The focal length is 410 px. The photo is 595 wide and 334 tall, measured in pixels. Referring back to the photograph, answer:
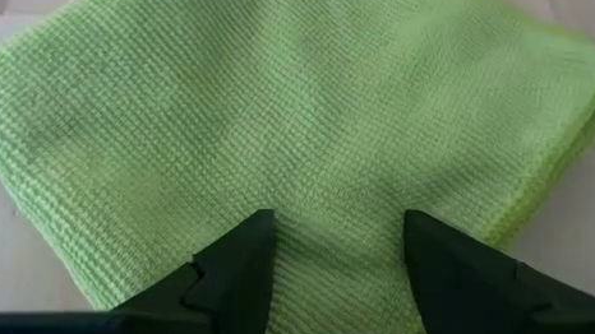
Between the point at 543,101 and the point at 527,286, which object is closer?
the point at 527,286

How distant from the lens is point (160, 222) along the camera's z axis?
4.26 inches

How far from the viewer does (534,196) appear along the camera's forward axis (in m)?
0.11

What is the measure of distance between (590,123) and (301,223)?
8.9 cm

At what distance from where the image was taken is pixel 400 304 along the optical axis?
0.335 ft

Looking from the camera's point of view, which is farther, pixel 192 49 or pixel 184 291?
pixel 192 49

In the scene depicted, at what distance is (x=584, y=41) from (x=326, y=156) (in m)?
0.10

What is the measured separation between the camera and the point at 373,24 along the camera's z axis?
0.440 ft

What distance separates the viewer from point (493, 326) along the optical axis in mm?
65

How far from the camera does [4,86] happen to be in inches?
4.40

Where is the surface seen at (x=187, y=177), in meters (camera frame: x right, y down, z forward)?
(-0.030, 0.003, 0.113)

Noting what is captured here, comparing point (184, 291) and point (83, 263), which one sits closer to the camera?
point (184, 291)

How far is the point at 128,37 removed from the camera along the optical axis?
0.12 meters

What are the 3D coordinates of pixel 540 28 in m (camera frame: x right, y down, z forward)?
(0.081, -0.046, 0.135)

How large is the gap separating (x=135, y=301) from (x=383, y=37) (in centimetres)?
10.7

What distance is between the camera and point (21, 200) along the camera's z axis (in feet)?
0.35

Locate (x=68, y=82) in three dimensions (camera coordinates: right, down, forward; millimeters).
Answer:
(-64, -24, 116)

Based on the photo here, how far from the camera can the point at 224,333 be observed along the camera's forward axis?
0.06 meters

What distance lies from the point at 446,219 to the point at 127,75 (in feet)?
0.32

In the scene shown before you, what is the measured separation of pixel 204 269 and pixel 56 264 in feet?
0.21

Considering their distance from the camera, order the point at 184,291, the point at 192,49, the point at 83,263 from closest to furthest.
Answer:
the point at 184,291 → the point at 83,263 → the point at 192,49

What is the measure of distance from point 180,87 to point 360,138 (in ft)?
0.18

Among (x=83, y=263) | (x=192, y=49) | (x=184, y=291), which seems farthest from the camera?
(x=192, y=49)
